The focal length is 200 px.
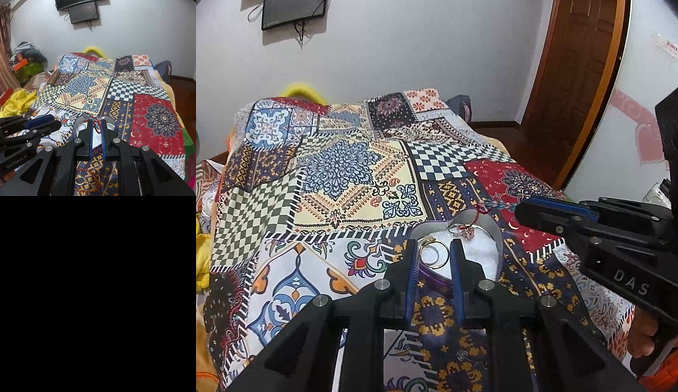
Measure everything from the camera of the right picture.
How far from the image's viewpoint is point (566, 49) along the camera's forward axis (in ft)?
3.879

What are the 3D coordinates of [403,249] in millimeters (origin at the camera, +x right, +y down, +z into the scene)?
(-37, 60, 220)

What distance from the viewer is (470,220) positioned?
22.5 centimetres

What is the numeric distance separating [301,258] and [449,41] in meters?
1.555

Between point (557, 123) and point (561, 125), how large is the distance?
0.048 meters

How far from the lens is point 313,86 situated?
96.5 centimetres

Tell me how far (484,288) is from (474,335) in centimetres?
11.8

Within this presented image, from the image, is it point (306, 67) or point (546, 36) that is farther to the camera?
point (546, 36)

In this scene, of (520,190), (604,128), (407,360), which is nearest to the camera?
(407,360)

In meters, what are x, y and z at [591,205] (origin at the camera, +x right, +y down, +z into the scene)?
(0.114, 0.008, 0.119)

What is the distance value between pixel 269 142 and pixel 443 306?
1.696 ft

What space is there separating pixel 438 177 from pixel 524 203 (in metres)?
0.191

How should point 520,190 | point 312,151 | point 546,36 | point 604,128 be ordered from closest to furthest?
1. point 520,190
2. point 312,151
3. point 604,128
4. point 546,36

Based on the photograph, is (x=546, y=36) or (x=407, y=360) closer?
(x=407, y=360)

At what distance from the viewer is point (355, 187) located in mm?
256

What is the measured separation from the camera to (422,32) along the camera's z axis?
1038mm

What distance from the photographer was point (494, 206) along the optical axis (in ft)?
0.901

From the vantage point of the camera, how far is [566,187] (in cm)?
111.7

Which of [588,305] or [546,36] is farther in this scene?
[546,36]

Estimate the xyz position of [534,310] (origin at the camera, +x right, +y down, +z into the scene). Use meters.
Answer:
(0.038, 0.044, 0.064)

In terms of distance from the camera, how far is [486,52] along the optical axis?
4.400 feet

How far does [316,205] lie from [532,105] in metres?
2.135

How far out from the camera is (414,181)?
28.7cm
